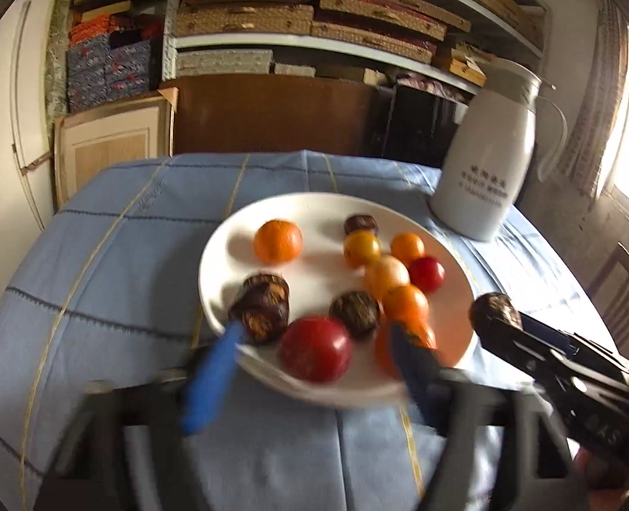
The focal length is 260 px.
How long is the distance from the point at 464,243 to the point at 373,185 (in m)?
0.188

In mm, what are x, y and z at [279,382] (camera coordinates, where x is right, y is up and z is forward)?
(-20, -74, 140)

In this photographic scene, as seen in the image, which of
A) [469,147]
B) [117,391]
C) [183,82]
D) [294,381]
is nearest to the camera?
[117,391]

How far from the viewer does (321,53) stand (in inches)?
33.96

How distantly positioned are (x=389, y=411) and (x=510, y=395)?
12.4 cm

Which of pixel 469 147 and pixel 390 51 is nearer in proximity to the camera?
pixel 469 147

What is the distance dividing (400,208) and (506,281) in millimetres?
201

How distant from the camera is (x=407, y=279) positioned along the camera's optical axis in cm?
23.0

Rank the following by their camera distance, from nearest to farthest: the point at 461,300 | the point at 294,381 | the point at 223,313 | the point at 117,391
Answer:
the point at 117,391, the point at 294,381, the point at 223,313, the point at 461,300

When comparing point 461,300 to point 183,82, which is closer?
point 461,300

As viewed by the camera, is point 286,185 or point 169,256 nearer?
point 169,256

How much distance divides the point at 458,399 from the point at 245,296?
0.141 m

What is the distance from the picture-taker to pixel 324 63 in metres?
0.899

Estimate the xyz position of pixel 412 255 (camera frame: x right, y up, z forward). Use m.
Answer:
(0.103, 0.000, 0.263)

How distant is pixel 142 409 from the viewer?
59mm

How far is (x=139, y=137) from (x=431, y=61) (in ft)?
4.226

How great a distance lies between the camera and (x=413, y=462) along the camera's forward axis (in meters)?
0.132

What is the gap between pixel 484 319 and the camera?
0.122 meters

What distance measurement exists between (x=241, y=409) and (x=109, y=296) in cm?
16.8

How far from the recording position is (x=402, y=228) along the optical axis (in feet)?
1.014

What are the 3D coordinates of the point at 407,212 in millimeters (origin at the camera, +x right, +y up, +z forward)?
(146, 67, 390)

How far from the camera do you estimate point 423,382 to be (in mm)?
74

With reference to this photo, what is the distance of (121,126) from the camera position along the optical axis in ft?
2.458
